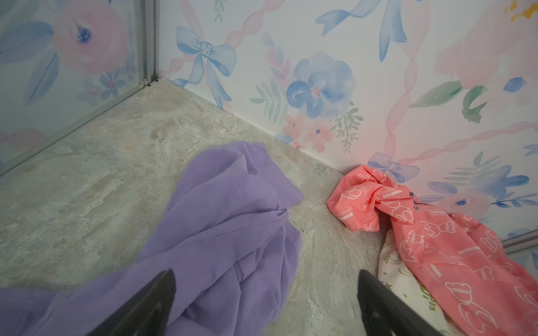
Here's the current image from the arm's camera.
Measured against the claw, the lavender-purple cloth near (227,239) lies left.
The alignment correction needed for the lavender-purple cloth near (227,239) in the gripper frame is 4.6 cm left and 9.4 cm down.
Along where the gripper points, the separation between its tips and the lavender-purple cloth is 12.0 cm.
